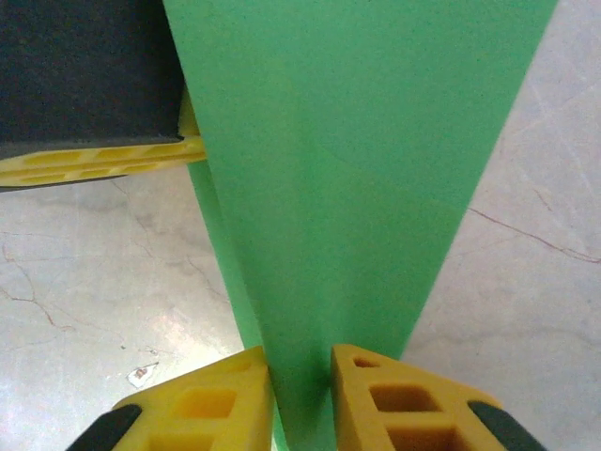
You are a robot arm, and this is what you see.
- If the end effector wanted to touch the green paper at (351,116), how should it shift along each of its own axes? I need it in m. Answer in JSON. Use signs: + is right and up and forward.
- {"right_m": 0.013, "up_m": 0.056, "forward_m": 0.032}
